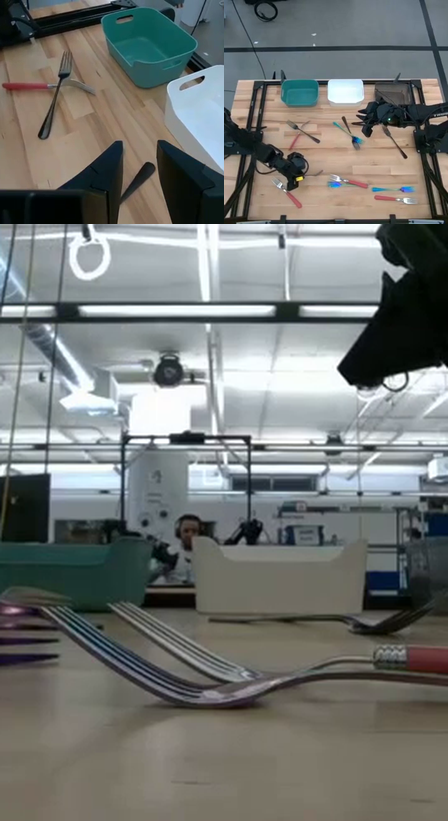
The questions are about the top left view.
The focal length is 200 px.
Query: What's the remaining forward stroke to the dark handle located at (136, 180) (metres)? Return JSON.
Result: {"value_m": 0.153}
